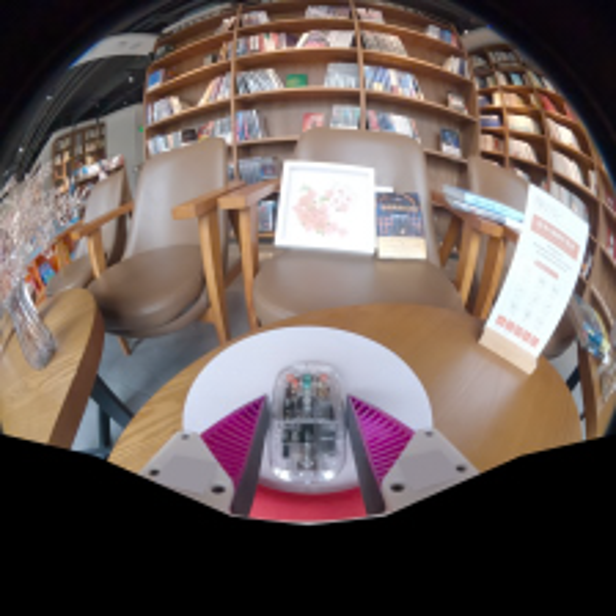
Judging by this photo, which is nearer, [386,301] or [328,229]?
[386,301]

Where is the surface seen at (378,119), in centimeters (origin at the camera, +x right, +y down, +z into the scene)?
(46.6, -125.2, 118.2)

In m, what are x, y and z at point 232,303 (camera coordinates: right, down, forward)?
(-0.421, -0.019, 1.294)

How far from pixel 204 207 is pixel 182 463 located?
0.54 m

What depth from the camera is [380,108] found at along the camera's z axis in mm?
1268

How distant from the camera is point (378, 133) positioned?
0.67m

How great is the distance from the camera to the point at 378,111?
4.234 feet

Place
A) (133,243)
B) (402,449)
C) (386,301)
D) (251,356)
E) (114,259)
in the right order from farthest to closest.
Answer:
(114,259) → (133,243) → (386,301) → (251,356) → (402,449)

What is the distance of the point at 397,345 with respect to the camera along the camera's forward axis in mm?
270

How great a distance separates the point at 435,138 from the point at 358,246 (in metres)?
1.58

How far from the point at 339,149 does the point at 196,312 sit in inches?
27.78

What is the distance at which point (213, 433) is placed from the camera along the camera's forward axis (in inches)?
4.04

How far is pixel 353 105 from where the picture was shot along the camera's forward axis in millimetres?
1297

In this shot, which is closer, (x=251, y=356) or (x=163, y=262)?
(x=251, y=356)

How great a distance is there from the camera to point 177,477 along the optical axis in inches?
2.47

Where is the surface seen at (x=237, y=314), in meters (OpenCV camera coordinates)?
(-0.364, 0.040, 1.212)

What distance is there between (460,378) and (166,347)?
1121 mm

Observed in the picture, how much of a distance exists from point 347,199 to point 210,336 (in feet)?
2.69

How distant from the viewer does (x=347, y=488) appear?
0.13m

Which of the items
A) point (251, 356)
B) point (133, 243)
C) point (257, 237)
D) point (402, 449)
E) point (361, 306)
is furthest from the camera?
point (133, 243)

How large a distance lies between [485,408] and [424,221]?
0.65m

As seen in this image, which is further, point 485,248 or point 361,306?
point 485,248

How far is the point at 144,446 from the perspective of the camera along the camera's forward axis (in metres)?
0.16
